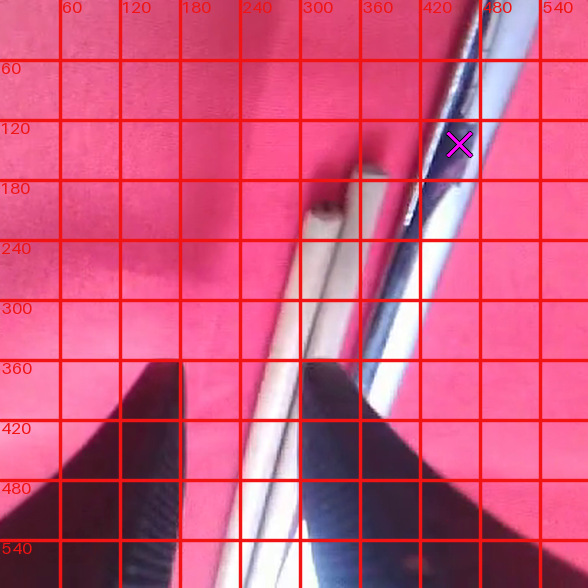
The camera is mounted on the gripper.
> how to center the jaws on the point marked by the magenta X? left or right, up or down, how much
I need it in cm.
Shift 3.6cm right and 4.3cm up.
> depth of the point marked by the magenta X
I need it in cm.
That's 11.9cm.
